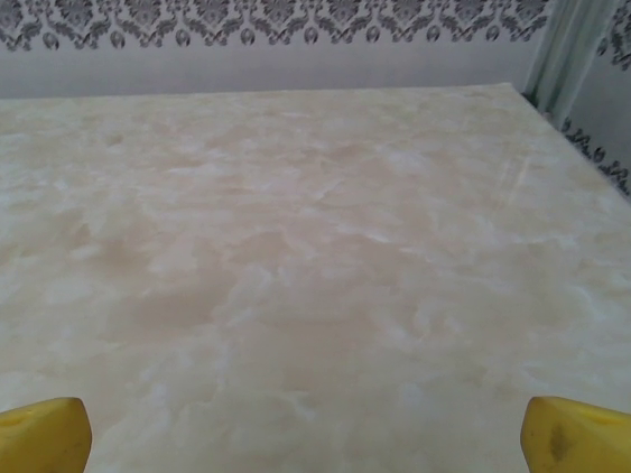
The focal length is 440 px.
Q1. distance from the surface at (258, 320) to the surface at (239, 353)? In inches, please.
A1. Best guess: 0.9 inches.

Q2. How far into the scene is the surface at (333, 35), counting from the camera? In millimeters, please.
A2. Close to 425 millimeters.

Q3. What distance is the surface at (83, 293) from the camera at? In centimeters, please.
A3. Somewhere near 23.4 centimeters.

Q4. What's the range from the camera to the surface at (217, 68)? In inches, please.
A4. It's about 16.9 inches away.

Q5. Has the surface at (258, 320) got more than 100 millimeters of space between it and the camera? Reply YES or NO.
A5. YES.

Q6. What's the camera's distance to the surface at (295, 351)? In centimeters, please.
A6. 21.2 centimeters or so.

